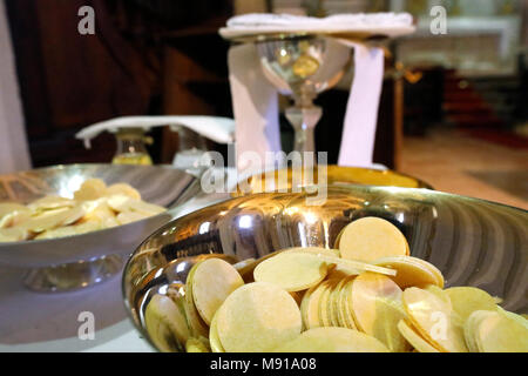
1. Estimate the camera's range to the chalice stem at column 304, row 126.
Roughly 0.647 m.
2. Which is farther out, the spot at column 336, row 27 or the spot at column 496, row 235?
The spot at column 336, row 27.
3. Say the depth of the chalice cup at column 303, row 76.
Roughly 0.638 m.
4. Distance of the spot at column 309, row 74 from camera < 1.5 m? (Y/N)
Y.
